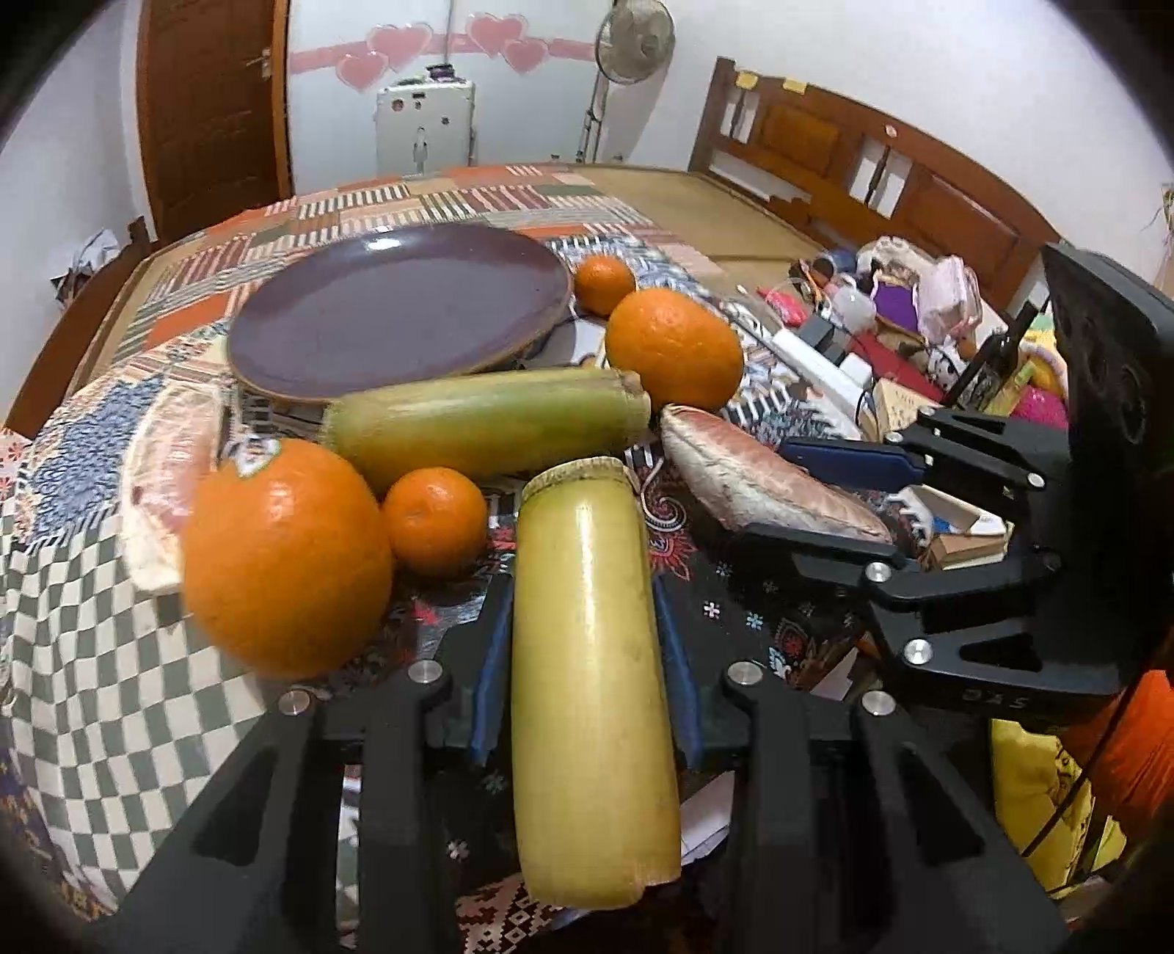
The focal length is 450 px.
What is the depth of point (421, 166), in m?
1.321
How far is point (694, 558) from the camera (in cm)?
15.6
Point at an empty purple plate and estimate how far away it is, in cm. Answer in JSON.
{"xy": [400, 312], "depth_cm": 21.9}
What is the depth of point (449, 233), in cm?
26.4
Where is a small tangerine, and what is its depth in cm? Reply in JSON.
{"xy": [436, 519], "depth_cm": 12.2}
